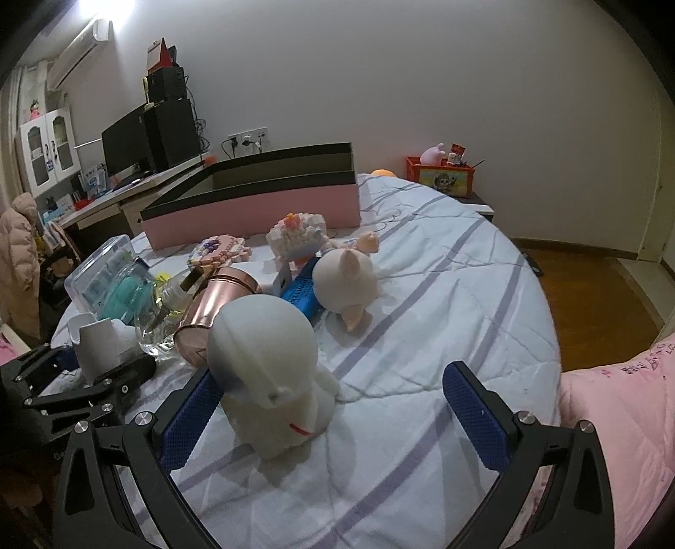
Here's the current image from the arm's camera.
Prompt: What is the distance between the camera and the orange box at pixel (443, 180) (cm)? Number only.
Response: 109.1

Prompt: Now determine: the point at (463, 370) or the point at (217, 96), which is farther from the camera?
Response: point at (217, 96)

Prompt: Let me know the depth of the point at (495, 368). (in cm) Number only.
Response: 11.8

Prompt: how far away is the point at (332, 296) from the camera in this shot
(in cm) Number only.
Response: 14.6

